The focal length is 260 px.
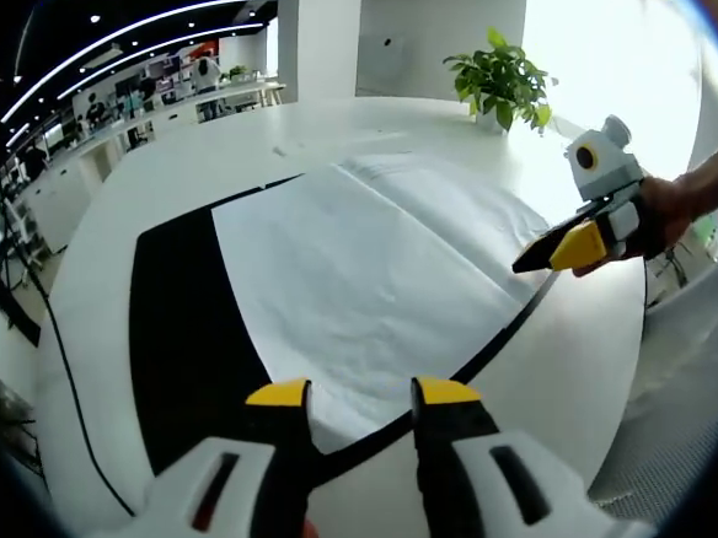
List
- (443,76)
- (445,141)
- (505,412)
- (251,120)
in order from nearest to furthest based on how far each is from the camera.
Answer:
(505,412), (445,141), (251,120), (443,76)

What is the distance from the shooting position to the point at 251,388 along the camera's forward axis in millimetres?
140

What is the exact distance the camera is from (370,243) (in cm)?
23.3

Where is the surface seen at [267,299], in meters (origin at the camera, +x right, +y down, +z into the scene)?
(-0.070, 0.023, 0.189)

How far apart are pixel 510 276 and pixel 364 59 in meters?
3.756

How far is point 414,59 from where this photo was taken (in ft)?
7.250

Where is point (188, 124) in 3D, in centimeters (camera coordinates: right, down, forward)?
(-141.5, -117.8, 155.0)

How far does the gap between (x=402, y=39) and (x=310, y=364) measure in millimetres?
3429

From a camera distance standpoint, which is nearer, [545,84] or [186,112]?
[545,84]

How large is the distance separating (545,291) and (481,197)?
0.518 ft

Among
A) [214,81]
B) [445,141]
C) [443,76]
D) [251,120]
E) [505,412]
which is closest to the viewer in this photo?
[505,412]

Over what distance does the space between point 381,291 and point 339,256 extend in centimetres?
5.2

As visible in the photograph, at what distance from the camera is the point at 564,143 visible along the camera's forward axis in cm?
96.7

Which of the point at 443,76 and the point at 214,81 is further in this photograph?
the point at 214,81

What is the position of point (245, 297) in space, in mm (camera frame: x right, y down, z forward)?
(-89, 23, 189)

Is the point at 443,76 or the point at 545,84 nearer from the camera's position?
the point at 545,84

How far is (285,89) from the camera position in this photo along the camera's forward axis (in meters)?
2.321

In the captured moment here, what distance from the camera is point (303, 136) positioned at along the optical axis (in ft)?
1.583

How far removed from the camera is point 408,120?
0.643m

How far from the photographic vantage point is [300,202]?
0.284 m

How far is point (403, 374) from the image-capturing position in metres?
0.151

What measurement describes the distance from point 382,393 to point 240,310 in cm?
11.9

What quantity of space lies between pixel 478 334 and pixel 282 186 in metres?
0.282
